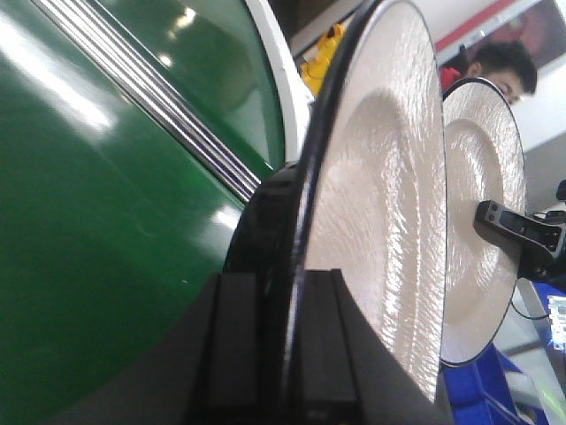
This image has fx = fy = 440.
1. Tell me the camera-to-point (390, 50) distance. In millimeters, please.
166
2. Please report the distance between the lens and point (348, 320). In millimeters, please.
89
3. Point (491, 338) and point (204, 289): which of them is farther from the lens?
point (491, 338)
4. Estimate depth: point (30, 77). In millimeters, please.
450
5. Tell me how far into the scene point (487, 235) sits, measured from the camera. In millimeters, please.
401
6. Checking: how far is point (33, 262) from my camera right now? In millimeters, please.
350
